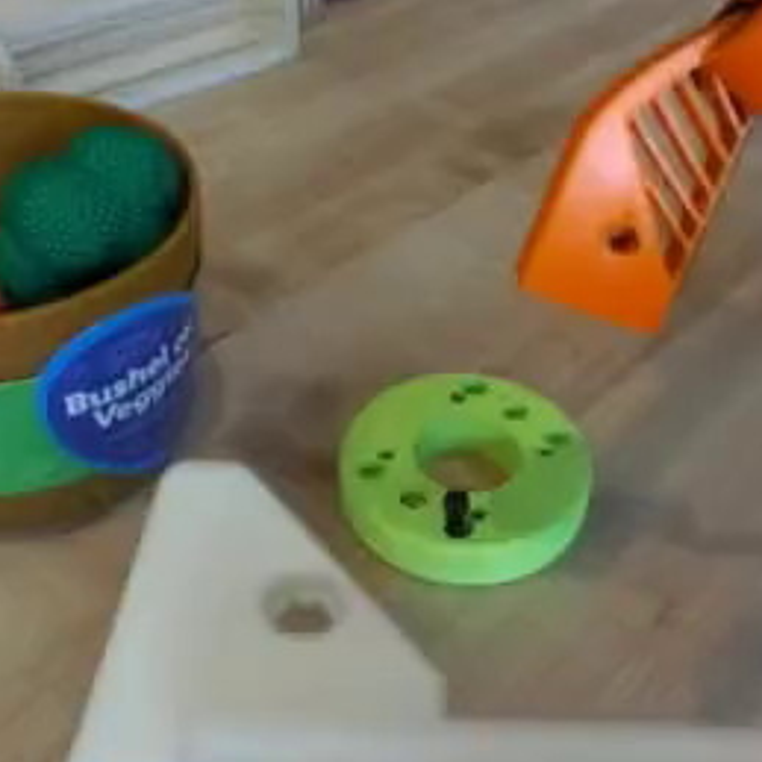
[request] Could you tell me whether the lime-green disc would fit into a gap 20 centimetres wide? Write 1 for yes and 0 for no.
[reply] 1
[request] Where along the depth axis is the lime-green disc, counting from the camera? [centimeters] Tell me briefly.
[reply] Estimated at 35.6 centimetres.
